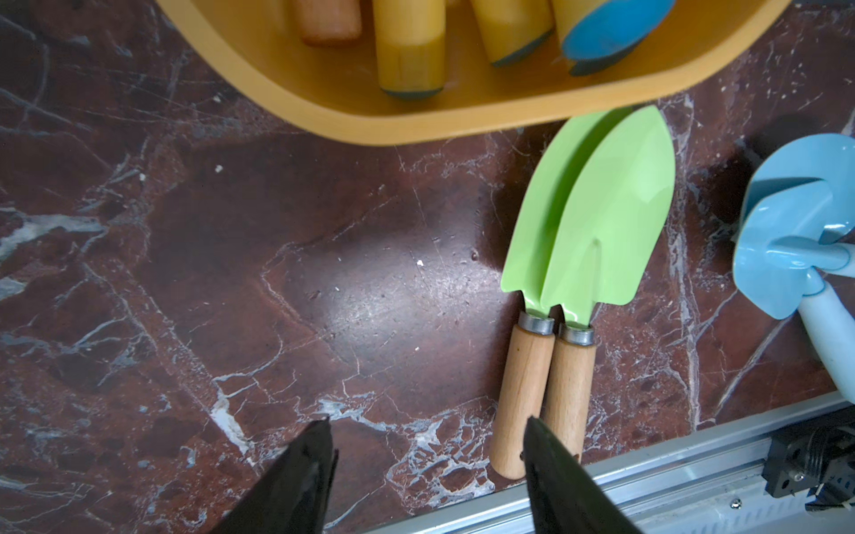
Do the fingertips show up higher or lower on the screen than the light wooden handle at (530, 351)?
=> lower
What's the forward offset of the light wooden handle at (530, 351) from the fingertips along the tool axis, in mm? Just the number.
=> 60
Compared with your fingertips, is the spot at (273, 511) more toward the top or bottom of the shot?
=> bottom
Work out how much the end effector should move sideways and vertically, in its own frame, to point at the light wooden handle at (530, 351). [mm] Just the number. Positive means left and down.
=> -55, 21
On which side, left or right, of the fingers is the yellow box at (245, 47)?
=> left
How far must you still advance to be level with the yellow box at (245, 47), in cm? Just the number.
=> 2.1
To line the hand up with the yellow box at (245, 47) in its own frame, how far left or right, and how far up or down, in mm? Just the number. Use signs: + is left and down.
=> 42, -99
